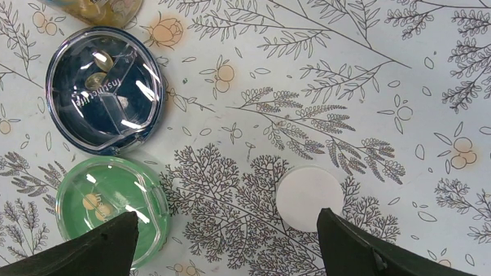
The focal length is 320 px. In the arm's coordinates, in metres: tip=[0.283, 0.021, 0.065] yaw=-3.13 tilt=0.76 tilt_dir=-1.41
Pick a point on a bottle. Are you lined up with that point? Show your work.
Bottle: pixel (108, 2)
Where the gripper would land if lowered straight down: (241, 197)
Gap right in the picture ≈ -0.068 m
Gap up in the picture ≈ 0.110 m
Picture right, in the arm's axes = (cos(yaw), sin(yaw)) = (cos(-3.13), sin(-3.13)) = (-1.000, -0.012)
Picture up, in the arm's axes = (-sin(yaw), cos(yaw)) = (0.012, -1.000)
Move = gap right × picture right + gap up × picture up = -0.068 × (-1.000, -0.012) + 0.110 × (0.012, -1.000) = (0.069, -0.109) m
Goal = tip + move = (0.283, 0.021) + (0.069, -0.109) = (0.352, -0.088) m
Distance to move = √(0.069² + (-0.109)²) = 0.129 m
Lined up (within 0.02 m)? 0.129 ≥ 0.02, so no
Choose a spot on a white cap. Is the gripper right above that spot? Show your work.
White cap: pixel (309, 190)
Where the gripper would land if lowered straight down: (241, 197)
Gap right in the picture ≈ 0.040 m
Gap up in the picture ≈ 0.008 m
Picture right, in the arm's axes = (cos(yaw), sin(yaw)) = (cos(-3.13), sin(-3.13)) = (-1.000, -0.012)
Picture up, in the arm's axes = (-sin(yaw), cos(yaw)) = (0.012, -1.000)
Move = gap right × picture right + gap up × picture up = 0.040 × (-1.000, -0.012) + 0.008 × (0.012, -1.000) = (-0.040, -0.008) m
Goal = tip + move = (0.283, 0.021) + (-0.040, -0.008) = (0.243, 0.013) m
Distance to move = √((-0.040)² + (-0.008)²) = 0.041 m
Lined up (within 0.02 m)? 0.041 ≥ 0.02, so no
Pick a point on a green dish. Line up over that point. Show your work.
Green dish: pixel (104, 186)
Where the gripper would land if lowered straight down: (241, 197)
Gap right in the picture ≈ -0.088 m
Gap up in the picture ≈ 0.007 m
Picture right, in the arm's axes = (cos(yaw), sin(yaw)) = (cos(-3.13), sin(-3.13)) = (-1.000, -0.012)
Picture up, in the arm's axes = (-sin(yaw), cos(yaw)) = (0.012, -1.000)
Move = gap right × picture right + gap up × picture up = -0.088 × (-1.000, -0.012) + 0.007 × (0.012, -1.000) = (0.088, -0.006) m
Goal = tip + move = (0.283, 0.021) + (0.088, -0.006) = (0.371, 0.015) m
Distance to move = √(0.088² + (-0.006)²) = 0.088 m
Lined up already (within 0.02 m)? 0.088 ≥ 0.02, so no
